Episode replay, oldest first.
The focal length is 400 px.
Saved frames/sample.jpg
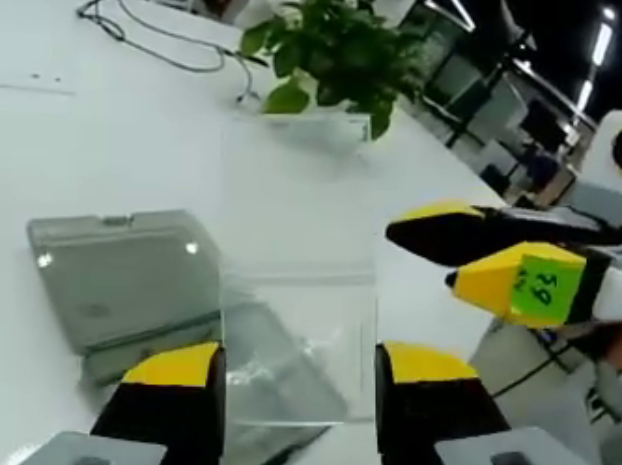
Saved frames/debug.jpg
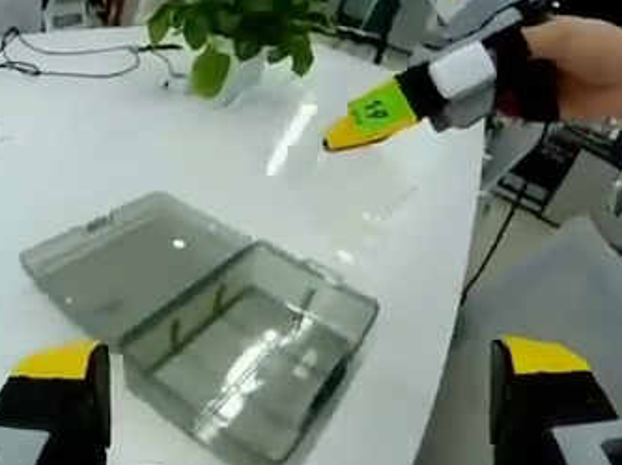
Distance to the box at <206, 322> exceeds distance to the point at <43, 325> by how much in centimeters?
Around 5.9 cm.
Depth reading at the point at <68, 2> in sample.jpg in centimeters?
Around 62.2 cm.
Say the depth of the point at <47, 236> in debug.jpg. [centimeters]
Around 30.4 cm.
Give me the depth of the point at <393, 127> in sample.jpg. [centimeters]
Around 137.9 cm.
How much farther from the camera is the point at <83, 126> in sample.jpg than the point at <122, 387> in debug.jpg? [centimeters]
17.8 cm.
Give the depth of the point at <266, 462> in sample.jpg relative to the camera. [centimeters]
Around 21.6 cm.
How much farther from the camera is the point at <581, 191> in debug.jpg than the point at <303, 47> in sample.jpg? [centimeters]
190.8 cm.
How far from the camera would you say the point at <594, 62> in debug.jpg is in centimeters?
Around 16.6 cm.
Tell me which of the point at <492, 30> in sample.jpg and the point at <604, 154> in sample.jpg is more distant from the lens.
The point at <492, 30> in sample.jpg.
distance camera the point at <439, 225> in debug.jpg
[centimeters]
Around 54.9 cm.
